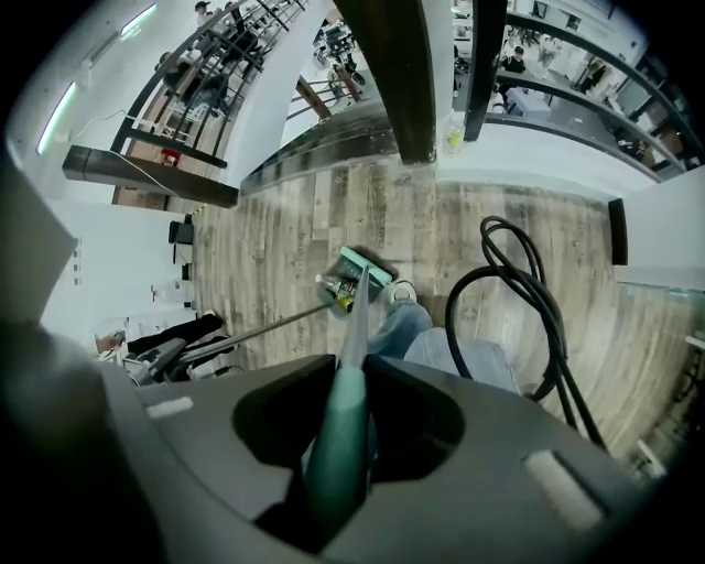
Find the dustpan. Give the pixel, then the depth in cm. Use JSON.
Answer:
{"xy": [338, 291], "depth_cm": 81.5}

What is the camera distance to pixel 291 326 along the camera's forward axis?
1.011 meters

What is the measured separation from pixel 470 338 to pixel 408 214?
2.045ft

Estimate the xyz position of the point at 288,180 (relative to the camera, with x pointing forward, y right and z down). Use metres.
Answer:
(0.970, -0.429, -0.637)

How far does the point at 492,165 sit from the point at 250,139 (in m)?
1.919

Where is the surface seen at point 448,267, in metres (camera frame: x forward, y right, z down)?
(0.653, 0.406, -0.040)

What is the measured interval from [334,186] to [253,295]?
95.8 centimetres

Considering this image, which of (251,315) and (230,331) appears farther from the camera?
(230,331)

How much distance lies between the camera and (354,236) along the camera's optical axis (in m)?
0.812

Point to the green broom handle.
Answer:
(343, 410)

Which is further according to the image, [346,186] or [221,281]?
[221,281]

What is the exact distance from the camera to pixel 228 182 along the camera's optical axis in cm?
110.8

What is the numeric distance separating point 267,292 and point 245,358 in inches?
30.54

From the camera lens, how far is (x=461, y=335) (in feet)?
2.102

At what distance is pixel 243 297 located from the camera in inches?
47.60

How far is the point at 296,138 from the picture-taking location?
160.1 centimetres

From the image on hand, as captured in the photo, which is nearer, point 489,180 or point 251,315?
point 489,180

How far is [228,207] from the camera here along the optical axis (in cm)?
123.8

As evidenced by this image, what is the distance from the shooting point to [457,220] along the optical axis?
626 mm
